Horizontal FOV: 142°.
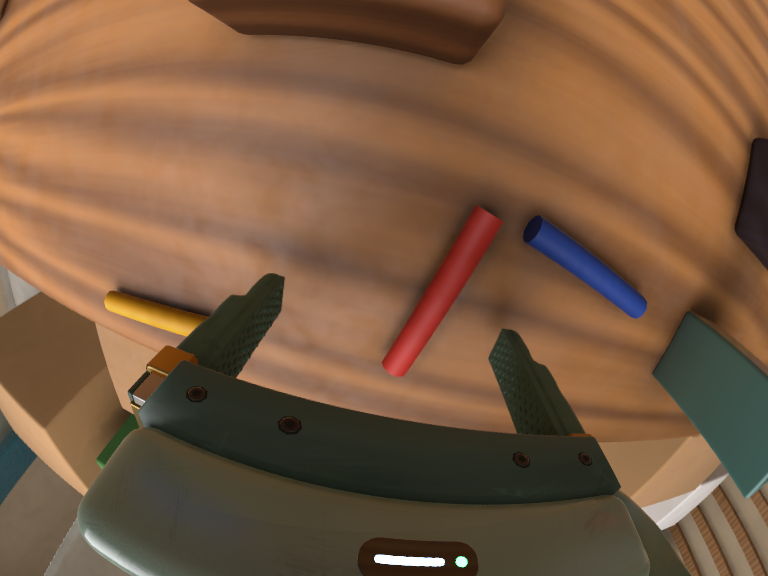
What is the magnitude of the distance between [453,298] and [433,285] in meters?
0.012

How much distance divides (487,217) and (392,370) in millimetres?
95

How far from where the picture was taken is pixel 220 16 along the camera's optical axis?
82 mm

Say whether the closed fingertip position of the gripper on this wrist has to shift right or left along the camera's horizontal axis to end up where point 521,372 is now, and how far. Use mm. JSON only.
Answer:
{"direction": "right", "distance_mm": 54}

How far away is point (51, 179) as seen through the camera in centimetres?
14.1

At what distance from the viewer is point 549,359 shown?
0.590ft

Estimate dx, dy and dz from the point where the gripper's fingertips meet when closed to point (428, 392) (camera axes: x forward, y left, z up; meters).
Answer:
(0.041, -0.025, -0.052)

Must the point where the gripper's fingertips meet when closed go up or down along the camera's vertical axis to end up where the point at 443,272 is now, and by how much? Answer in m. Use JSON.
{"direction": "up", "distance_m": 0.024}

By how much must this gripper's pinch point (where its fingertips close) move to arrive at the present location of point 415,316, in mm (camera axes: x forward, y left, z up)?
(6, -12, 2)

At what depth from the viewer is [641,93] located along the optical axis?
0.110 m

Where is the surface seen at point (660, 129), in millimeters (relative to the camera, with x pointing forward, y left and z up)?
(116, -166, 95)

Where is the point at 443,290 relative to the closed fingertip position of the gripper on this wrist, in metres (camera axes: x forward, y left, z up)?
(-0.004, -0.024, 0.015)

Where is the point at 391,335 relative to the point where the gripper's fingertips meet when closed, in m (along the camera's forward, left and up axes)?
(0.025, 0.000, -0.011)

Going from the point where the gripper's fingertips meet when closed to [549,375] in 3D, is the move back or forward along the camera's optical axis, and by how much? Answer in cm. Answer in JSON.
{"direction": "back", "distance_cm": 3.5}

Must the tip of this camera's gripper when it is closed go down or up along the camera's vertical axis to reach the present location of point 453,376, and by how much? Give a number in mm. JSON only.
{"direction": "down", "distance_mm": 40}

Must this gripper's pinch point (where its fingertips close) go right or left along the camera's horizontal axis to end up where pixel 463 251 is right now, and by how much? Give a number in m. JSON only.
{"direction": "right", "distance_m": 0.033}

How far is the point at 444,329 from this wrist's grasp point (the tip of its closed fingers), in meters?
0.038

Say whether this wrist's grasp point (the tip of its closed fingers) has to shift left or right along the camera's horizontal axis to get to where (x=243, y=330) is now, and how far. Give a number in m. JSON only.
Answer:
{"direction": "left", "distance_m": 0.054}

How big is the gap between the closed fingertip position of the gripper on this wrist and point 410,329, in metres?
0.013
